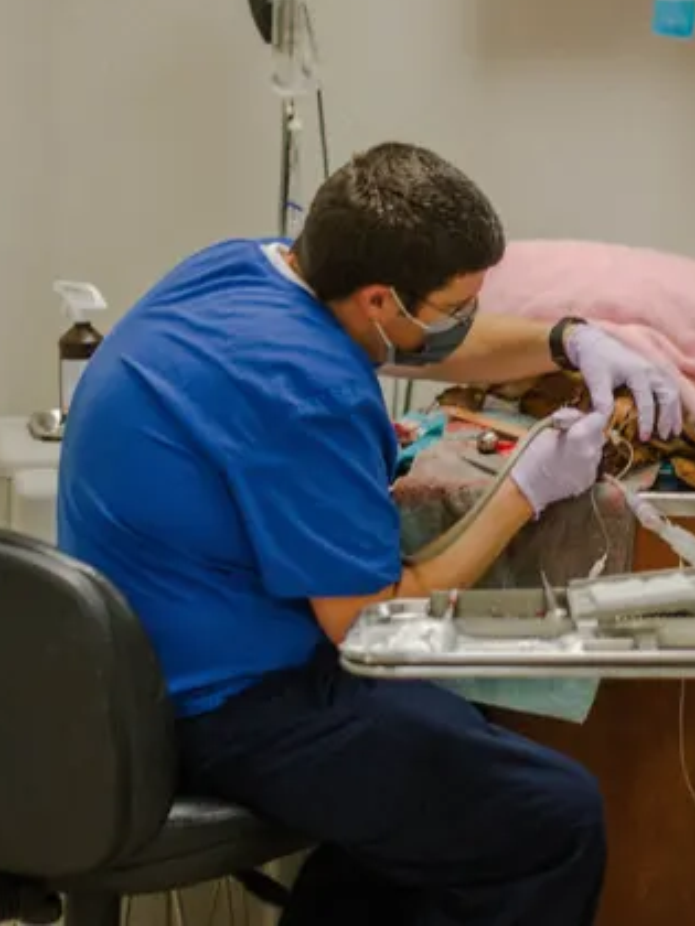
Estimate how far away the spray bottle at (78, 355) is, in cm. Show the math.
Edge pixels: (57, 281), (63, 419)
Real size ≈ 21.3 cm
Size in pixels = sqrt((63 - 57)^2 + (419 - 281)^2) = 138 px
Focal length ≈ 1860 px
Distance from the camera = focal length * real size / size in pixels = 1860 * 21.3 / 138 = 287.1 cm
